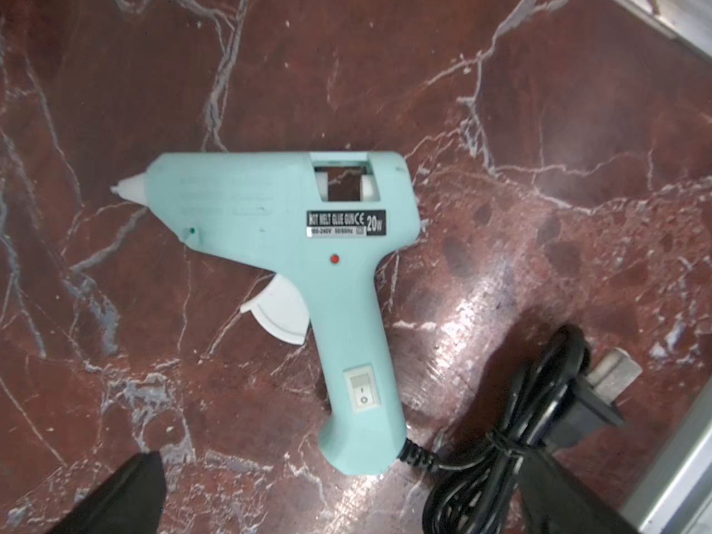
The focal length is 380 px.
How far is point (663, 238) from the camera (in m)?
0.156
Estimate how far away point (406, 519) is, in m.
0.172
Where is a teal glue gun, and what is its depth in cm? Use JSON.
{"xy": [245, 208], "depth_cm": 13.3}
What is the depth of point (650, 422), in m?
0.164
